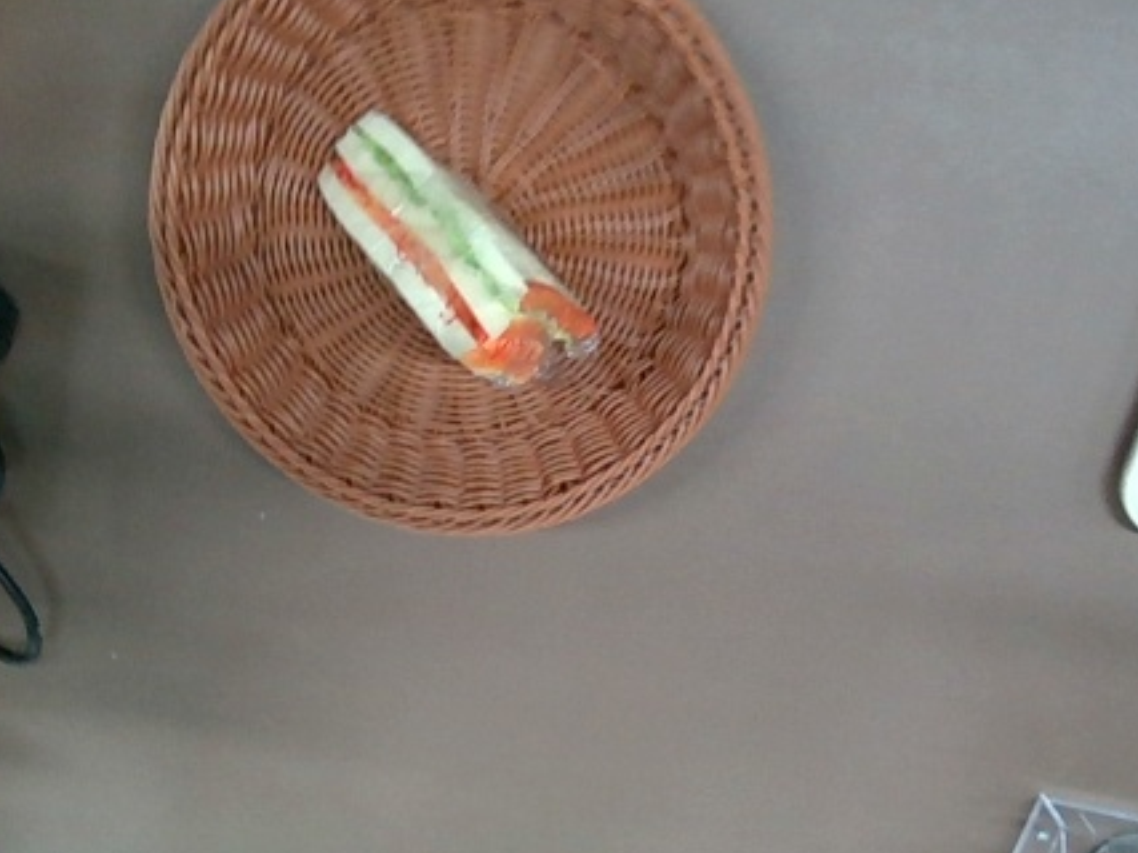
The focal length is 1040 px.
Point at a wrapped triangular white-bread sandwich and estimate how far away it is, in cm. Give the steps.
Location: (457, 249)
Edge pixels: (406, 303), (493, 216)
Size in pixels = √((493 - 406)² + (303 - 216)²) = 123 px
Physical size ≈ 5.2 cm
Depth = focal length × physical size / size in pixels = 1040 × 5.2 / 123 = 44.0 cm
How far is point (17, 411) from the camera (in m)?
0.571
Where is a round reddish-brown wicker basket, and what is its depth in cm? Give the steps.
Location: (297, 409)
Edge pixels: (150, 214), (768, 214)
Size in pixels = 768 - 150 = 618 px
Physical size ≈ 28.9 cm
Depth = focal length × physical size / size in pixels = 1040 × 28.9 / 618 = 48.6 cm
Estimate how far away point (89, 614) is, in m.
0.612
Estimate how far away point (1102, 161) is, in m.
0.514
